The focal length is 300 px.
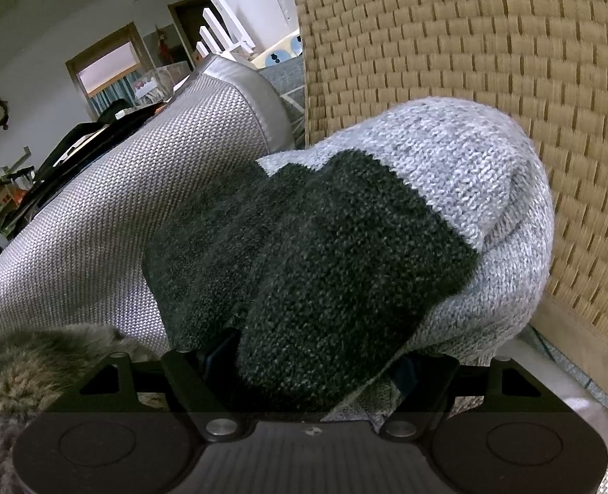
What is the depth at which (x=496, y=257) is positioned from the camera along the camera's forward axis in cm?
7.9

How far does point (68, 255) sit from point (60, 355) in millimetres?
119

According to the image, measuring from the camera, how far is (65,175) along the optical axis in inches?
13.71

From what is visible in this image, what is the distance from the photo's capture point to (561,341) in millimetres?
123

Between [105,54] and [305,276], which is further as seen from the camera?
[105,54]

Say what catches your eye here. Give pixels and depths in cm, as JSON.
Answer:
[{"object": "woven rattan backrest", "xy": [493, 61], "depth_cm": 12.5}, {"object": "knit garment", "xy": [351, 232], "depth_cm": 8.5}, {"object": "grey armrest", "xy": [148, 163], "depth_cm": 22.5}]

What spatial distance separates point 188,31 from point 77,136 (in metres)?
3.342

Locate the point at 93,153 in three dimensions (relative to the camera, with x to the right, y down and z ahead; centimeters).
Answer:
(-30.7, -14.1, 34.6)

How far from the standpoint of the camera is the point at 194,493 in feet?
0.113

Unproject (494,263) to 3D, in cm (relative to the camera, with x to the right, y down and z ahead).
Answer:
(5.8, 0.4, 7.9)

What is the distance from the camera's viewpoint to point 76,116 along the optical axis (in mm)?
2415

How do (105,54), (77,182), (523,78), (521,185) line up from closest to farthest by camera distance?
(521,185) → (523,78) → (77,182) → (105,54)

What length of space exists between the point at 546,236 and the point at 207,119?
24.9cm

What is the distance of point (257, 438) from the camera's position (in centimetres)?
5.2

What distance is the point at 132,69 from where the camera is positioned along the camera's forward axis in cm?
265.3

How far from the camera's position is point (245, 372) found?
8.9 centimetres

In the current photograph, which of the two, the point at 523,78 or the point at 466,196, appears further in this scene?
the point at 523,78

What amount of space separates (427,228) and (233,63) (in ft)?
0.944
